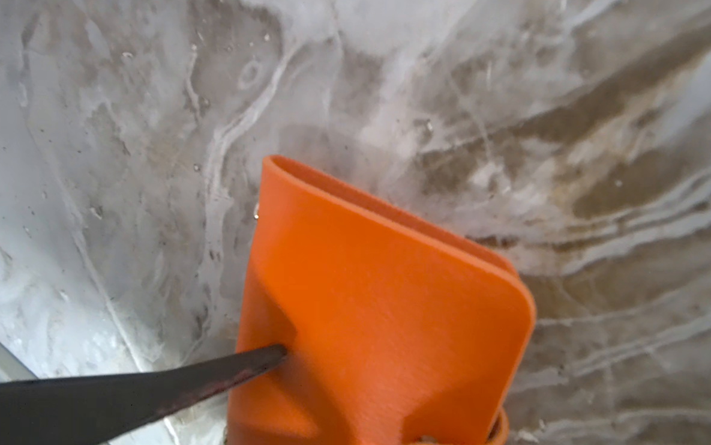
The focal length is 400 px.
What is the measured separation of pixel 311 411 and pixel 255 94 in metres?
0.08

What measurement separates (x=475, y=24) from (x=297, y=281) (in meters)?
0.07

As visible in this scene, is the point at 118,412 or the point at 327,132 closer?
the point at 118,412

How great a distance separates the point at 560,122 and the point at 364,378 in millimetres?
69

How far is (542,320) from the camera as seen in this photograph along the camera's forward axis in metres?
0.09

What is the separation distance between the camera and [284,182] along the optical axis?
10.0cm

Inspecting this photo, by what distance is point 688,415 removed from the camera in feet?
0.24

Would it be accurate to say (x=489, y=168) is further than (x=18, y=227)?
No

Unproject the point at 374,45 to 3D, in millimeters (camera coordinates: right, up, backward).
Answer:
(5, 38, -96)

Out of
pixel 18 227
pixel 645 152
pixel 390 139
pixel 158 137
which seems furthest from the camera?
pixel 18 227

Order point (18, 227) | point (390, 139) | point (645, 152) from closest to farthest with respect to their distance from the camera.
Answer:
point (645, 152), point (390, 139), point (18, 227)

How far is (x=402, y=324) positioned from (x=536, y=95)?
5.3 cm

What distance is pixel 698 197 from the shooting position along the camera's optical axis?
0.07m

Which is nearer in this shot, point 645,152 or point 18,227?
point 645,152

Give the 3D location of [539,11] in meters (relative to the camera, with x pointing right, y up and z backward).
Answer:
(0.036, 0.038, -0.078)

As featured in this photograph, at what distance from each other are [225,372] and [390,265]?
4.5 cm

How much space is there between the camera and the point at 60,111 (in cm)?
16.4

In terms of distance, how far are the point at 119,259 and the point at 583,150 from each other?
0.16 m

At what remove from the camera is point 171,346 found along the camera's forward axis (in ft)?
0.52

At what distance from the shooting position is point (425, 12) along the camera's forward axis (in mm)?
89

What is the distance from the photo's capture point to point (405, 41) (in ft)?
0.30

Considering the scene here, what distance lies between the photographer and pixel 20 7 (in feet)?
0.54

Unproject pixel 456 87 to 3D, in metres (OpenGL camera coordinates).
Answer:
(0.022, 0.027, -0.088)
